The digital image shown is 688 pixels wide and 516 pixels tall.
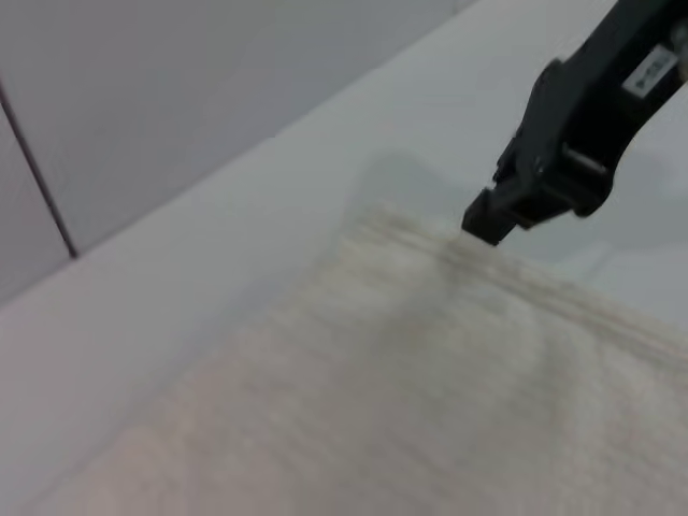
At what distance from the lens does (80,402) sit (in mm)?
318

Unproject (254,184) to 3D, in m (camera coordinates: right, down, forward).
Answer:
(-0.055, -0.051, 0.439)

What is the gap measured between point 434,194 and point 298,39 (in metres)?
0.144

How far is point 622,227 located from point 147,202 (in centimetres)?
28.4

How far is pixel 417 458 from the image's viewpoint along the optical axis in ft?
0.911

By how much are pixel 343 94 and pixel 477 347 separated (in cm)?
27.1

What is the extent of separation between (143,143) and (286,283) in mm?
120

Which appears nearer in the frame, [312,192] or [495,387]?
[495,387]

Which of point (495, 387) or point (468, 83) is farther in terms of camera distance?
point (468, 83)

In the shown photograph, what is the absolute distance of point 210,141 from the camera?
1.405 ft

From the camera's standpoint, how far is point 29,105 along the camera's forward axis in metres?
0.326

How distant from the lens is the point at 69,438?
30.3 cm

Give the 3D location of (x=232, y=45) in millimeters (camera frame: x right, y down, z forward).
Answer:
(-64, -133, 408)

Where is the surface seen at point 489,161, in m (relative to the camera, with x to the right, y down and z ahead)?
(0.101, -0.066, 0.436)

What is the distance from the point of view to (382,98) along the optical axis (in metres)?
0.512

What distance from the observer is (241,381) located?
0.318 meters

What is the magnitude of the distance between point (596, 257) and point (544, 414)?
0.111 m

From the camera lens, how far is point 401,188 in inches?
16.67

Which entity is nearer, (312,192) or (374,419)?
(374,419)

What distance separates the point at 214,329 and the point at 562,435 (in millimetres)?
177

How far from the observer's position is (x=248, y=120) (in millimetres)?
447
